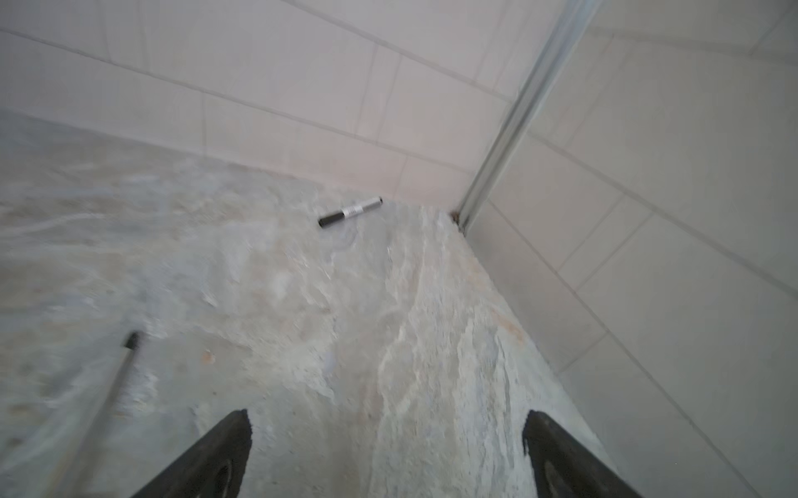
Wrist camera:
Can you tell me the distance from the gripper's fingers to the black-and-white marker pen at pixel (350, 211)?
(A) 32.6 cm (B) 71.5 cm (C) 14.9 cm (D) 6.8 cm
A

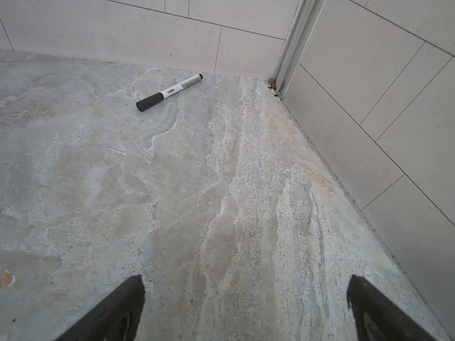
Can you tell me the distance from the gripper's fingers to the black-and-white marker pen at pixel (153, 99)?
(A) 131.1 cm (B) 60.0 cm (C) 12.6 cm (D) 27.5 cm
D

